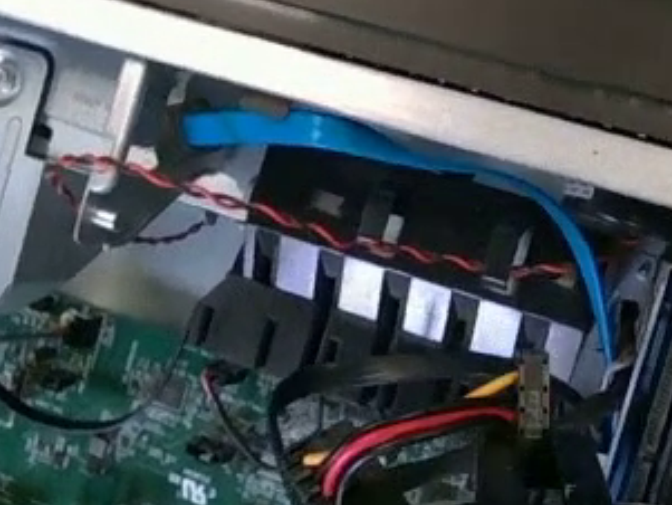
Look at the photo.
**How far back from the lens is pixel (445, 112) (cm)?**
Roughly 17.4 cm

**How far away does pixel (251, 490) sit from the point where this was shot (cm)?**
Roughly 35.8 cm

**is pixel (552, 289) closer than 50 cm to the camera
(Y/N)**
Y

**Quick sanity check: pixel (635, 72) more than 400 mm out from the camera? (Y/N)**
N

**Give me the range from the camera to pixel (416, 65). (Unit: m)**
Roughly 0.176 m

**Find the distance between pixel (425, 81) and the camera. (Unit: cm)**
Roughly 17.9 cm

